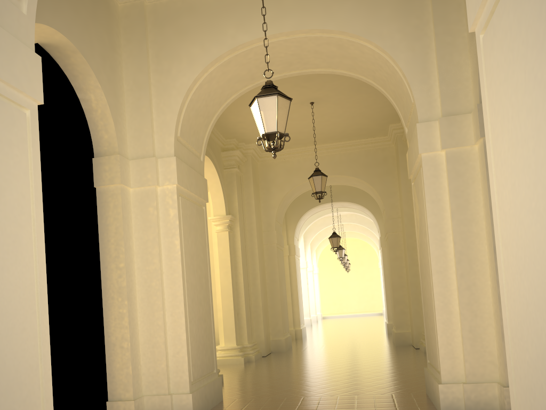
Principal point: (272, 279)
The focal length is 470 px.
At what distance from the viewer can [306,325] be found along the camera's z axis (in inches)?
1129

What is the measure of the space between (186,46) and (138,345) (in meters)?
4.61

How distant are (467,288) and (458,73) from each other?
2884mm

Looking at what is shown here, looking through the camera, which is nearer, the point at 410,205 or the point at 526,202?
the point at 526,202

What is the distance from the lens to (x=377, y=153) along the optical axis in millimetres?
14939

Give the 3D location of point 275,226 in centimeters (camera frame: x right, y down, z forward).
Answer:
(8, -178, 1555)

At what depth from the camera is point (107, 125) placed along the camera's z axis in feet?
22.4

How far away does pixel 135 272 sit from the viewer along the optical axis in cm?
709

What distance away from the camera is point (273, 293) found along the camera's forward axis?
607 inches

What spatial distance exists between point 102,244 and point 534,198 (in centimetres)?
584

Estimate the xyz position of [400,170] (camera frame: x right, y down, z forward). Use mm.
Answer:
(3765, -3239, 13823)

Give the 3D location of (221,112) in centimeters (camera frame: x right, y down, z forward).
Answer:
(-94, -301, 843)

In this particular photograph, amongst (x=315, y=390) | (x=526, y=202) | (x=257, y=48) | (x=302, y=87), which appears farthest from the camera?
(x=302, y=87)

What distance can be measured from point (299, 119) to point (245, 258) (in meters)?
4.32

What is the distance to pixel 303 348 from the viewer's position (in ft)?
52.0

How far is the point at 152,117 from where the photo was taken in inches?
283

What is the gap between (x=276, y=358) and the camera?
13.8 metres

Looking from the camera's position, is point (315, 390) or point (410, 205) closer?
point (315, 390)

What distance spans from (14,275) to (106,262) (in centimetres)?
326

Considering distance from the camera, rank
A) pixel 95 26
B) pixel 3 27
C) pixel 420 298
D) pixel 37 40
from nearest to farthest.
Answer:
pixel 3 27
pixel 37 40
pixel 95 26
pixel 420 298

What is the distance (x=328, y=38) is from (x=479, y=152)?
2839 millimetres

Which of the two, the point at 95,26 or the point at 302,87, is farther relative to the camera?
the point at 302,87

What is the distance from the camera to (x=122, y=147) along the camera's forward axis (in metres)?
7.01
